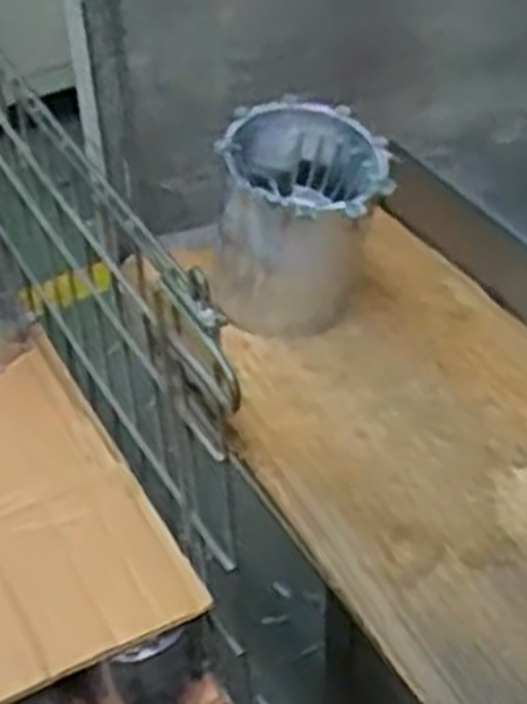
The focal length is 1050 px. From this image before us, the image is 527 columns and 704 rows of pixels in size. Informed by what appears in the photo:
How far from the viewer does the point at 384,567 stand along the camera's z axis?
1.699 feet

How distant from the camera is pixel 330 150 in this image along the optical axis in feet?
2.109

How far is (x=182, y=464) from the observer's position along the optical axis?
645mm

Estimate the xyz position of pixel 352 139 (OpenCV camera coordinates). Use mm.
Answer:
(53, -126, 635)

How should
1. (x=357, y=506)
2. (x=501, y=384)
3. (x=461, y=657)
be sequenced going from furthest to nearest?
(x=501, y=384), (x=357, y=506), (x=461, y=657)

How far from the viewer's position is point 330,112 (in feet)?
2.054

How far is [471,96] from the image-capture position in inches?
33.06

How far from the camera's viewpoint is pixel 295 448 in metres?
0.581

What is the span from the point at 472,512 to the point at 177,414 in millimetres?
195

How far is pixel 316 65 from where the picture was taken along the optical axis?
2.460 feet

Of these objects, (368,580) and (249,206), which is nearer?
(368,580)

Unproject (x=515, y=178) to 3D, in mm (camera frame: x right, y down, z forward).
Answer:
(175, -119, 728)

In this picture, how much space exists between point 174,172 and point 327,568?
34.0 cm

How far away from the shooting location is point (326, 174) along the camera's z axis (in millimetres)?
653

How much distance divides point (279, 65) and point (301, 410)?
0.855ft

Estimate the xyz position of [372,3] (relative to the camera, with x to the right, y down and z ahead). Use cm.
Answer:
(7.4, -23.4, 73.0)

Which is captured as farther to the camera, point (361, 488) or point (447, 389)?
point (447, 389)

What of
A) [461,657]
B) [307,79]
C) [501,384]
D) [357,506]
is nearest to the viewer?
[461,657]

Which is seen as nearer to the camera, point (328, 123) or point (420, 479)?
point (420, 479)

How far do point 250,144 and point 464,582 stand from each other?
0.288 metres

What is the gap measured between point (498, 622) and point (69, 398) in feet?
1.473

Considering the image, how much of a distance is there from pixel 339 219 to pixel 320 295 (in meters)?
0.066

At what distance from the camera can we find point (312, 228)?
60.3cm
